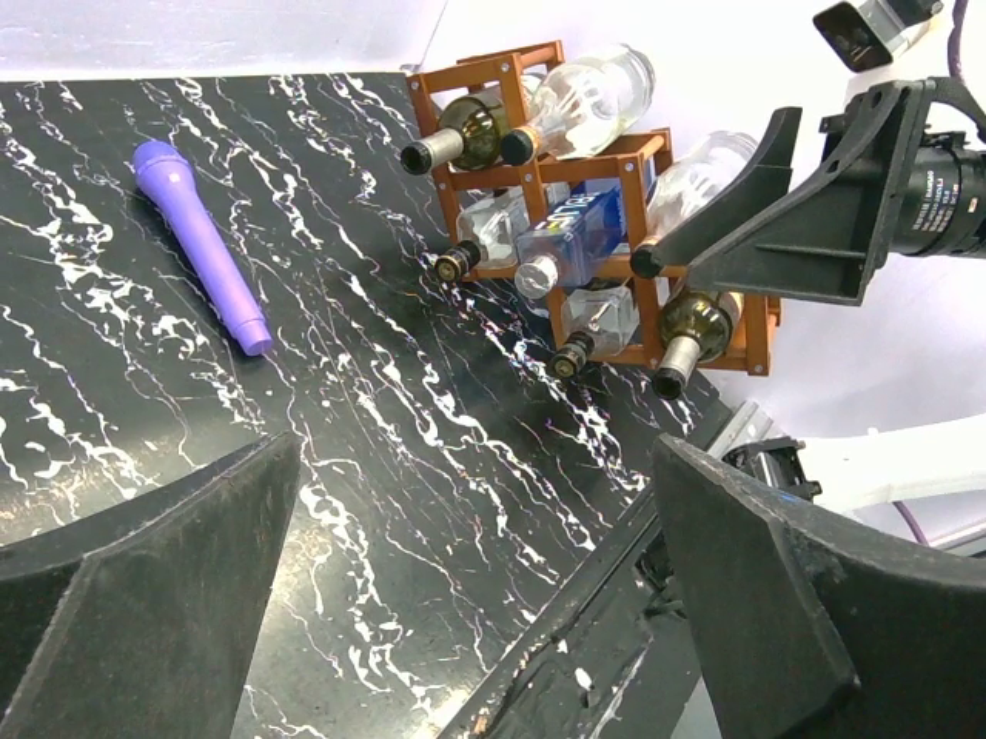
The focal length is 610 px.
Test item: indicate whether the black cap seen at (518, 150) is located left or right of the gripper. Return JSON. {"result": "right"}
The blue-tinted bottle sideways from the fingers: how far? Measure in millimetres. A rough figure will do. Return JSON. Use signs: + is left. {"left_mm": -74}
